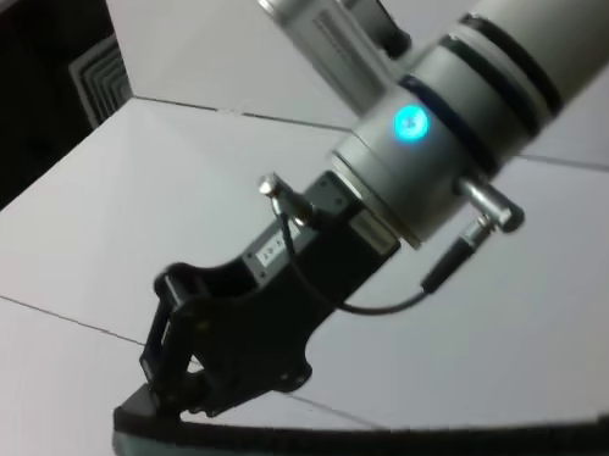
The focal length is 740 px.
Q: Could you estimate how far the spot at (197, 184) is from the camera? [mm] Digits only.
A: 874
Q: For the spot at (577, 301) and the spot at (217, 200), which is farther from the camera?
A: spot at (217, 200)
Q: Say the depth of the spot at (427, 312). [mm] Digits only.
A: 661
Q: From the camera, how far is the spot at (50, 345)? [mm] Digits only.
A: 716
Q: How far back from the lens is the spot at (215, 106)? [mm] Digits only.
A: 984
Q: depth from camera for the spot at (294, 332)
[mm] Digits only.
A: 357
